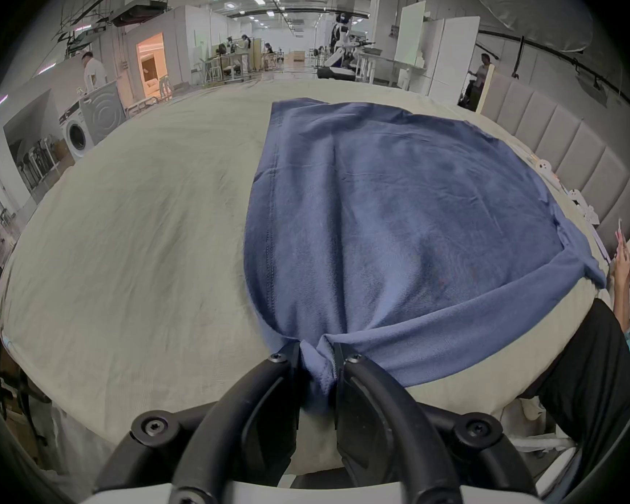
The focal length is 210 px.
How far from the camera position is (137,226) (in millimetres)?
148

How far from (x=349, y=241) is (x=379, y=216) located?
0.039 metres

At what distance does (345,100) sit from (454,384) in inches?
22.48

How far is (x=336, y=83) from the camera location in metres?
0.649

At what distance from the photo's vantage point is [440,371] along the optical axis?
92 millimetres

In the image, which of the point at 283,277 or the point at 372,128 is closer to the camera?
the point at 283,277

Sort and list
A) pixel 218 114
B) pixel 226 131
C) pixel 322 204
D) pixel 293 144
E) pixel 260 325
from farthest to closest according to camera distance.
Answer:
pixel 218 114 → pixel 226 131 → pixel 293 144 → pixel 322 204 → pixel 260 325

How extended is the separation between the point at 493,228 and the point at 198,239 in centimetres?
28.7

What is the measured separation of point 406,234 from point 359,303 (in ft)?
0.228

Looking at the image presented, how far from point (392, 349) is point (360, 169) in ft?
0.573

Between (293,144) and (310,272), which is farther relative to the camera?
(293,144)

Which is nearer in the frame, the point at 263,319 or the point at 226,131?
the point at 263,319

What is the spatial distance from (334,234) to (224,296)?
82mm

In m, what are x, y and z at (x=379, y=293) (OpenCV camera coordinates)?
(0.038, 0.025, 0.118)

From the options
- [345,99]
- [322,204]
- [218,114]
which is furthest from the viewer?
[345,99]

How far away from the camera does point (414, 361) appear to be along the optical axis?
0.316 ft

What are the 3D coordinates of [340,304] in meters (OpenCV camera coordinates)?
(0.014, 0.029, 0.112)

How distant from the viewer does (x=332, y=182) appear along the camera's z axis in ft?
0.576

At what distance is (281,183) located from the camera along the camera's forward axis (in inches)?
6.66

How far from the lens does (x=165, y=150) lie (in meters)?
0.244

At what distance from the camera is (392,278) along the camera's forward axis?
0.122m

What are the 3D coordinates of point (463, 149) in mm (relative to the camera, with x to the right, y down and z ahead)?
(295, -208, 312)

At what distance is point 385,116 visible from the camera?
1.055ft
